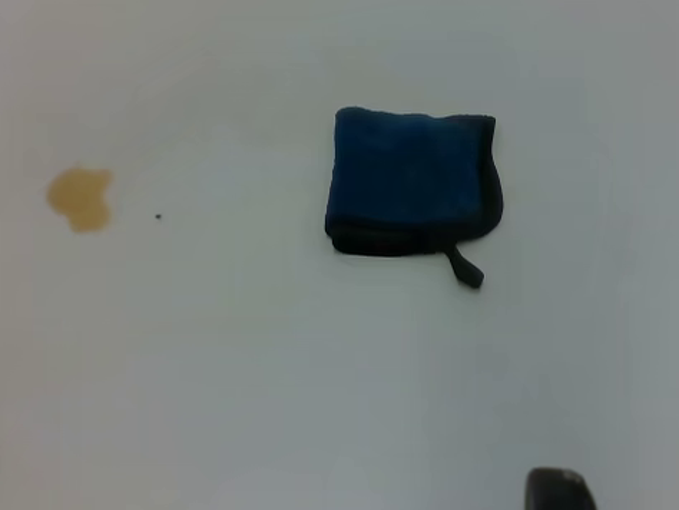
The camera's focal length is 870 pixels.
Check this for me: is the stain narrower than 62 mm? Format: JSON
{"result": true}
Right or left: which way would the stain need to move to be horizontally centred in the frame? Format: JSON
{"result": "right"}
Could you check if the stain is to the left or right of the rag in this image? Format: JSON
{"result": "left"}
